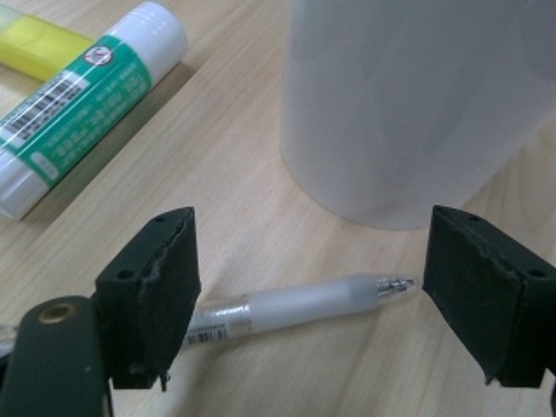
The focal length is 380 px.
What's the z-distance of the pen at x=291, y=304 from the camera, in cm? 11.5 centimeters or so.
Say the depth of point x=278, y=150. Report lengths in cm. 15.1 centimeters from the camera.
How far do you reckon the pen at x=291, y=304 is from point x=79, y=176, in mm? 92 millimeters
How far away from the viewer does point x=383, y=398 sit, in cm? About 10.9 centimeters from the camera.
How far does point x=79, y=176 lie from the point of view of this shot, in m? 0.140 meters, roughly.
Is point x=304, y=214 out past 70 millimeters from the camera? yep
